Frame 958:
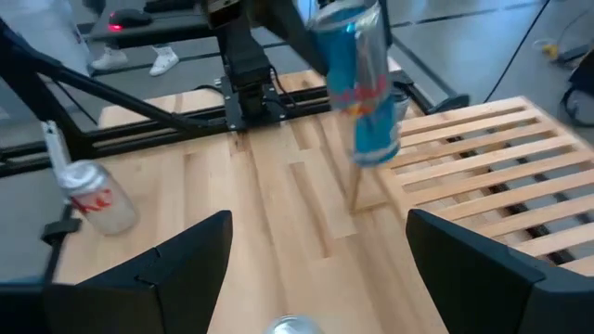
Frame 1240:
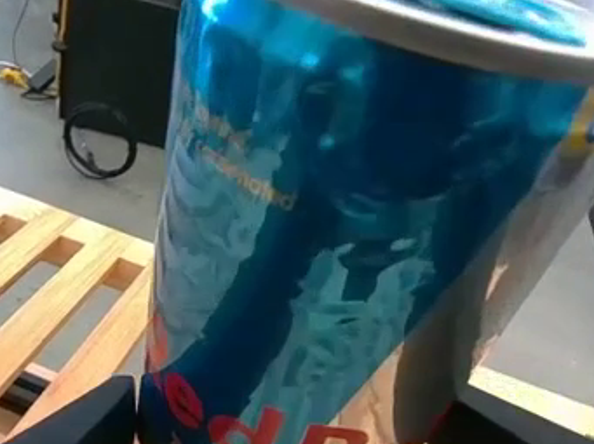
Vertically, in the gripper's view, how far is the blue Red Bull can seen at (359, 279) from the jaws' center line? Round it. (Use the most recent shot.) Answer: 0.04m up
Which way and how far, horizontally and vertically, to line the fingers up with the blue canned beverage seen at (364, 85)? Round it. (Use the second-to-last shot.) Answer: 0.04m right and 0.03m up
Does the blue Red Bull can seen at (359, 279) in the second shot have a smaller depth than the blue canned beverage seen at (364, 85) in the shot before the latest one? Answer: yes
